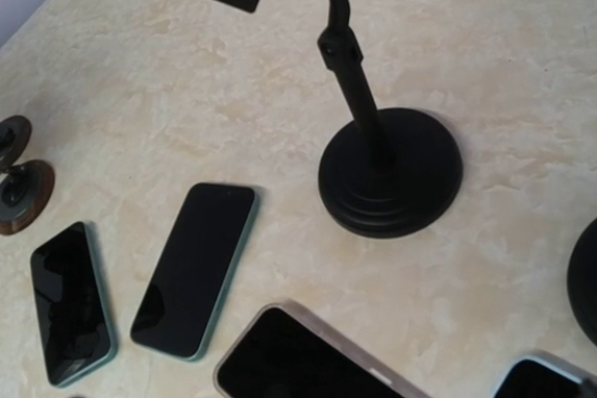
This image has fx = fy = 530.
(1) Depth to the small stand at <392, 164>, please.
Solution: Estimated at 395 mm.
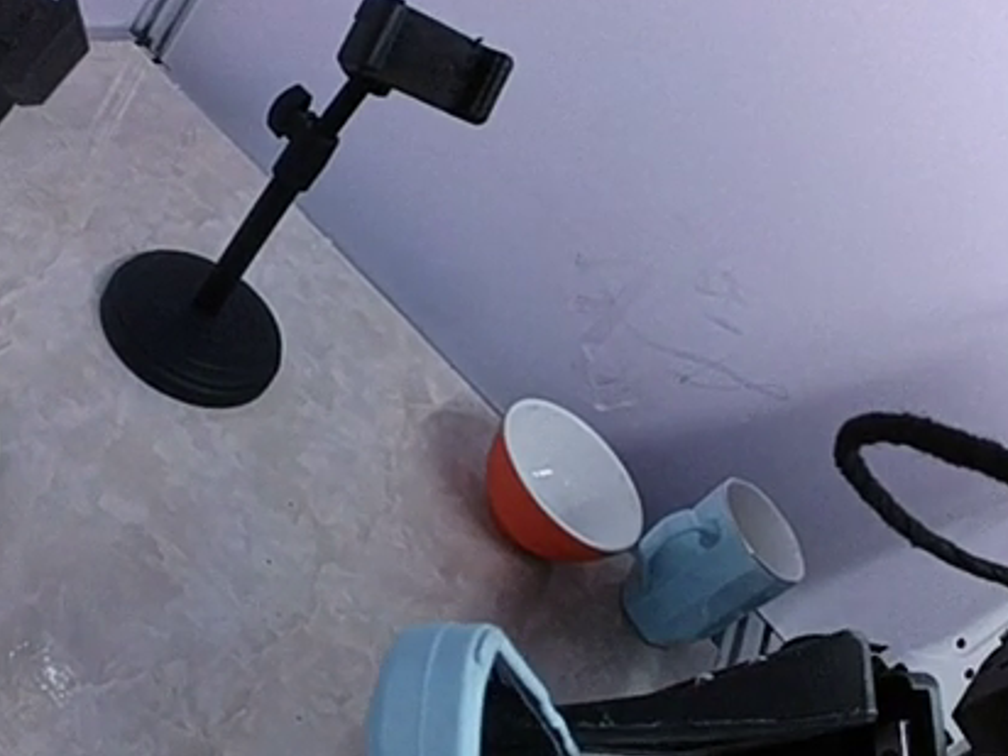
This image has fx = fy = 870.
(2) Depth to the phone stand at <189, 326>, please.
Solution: Estimated at 451 mm.
